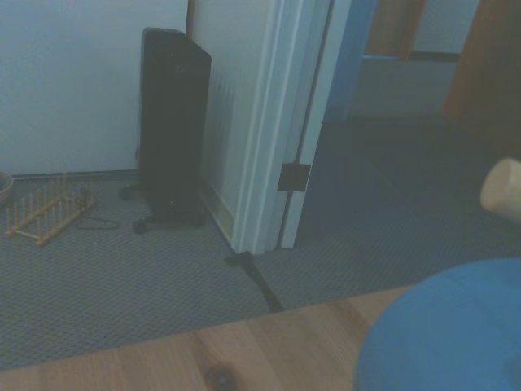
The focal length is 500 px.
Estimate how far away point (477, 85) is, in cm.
367.4
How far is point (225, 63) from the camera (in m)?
1.812
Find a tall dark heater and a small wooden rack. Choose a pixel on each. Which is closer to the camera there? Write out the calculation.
Tall dark heater: at (176, 65), depth ≈ 160.8 cm
Small wooden rack: at (53, 199), depth ≈ 196.7 cm
Compare the depths: 160.8 < 196.7
Closer: tall dark heater
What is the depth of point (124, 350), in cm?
33.0
